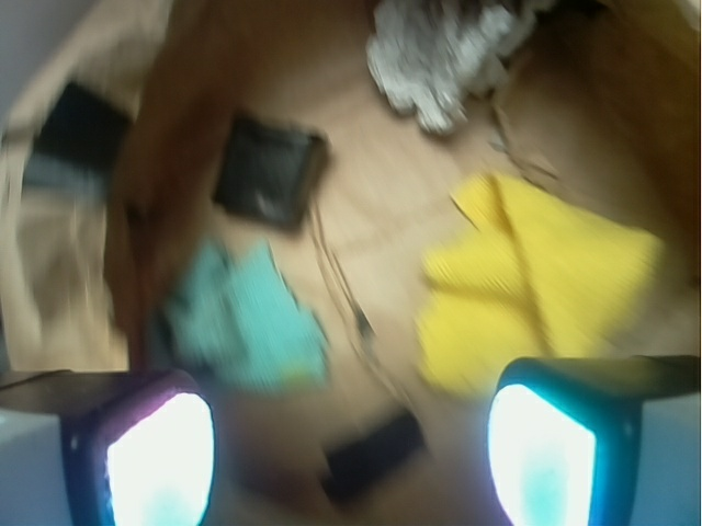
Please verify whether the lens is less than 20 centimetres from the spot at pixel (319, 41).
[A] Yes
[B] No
[A]
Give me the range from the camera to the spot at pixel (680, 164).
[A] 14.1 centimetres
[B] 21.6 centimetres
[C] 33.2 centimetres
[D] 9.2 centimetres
[A]
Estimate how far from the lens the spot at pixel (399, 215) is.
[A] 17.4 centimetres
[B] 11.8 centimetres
[A]
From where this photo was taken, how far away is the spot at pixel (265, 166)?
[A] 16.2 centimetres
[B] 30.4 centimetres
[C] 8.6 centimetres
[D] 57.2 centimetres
[A]
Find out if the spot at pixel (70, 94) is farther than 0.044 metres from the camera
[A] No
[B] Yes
[B]
